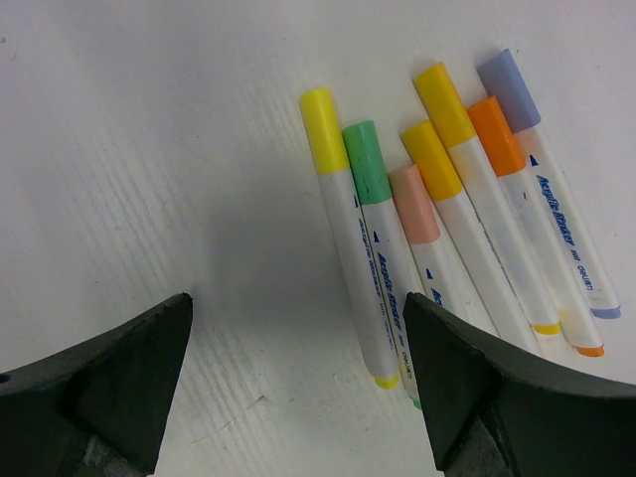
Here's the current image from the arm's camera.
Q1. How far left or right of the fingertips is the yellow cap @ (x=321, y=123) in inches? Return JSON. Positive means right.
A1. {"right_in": 0.3}

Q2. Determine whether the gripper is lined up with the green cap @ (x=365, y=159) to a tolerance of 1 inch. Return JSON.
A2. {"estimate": false}

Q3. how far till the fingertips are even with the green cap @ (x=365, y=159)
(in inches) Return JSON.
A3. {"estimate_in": 1.6}

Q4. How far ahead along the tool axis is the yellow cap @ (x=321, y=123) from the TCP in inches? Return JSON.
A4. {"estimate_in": 1.9}

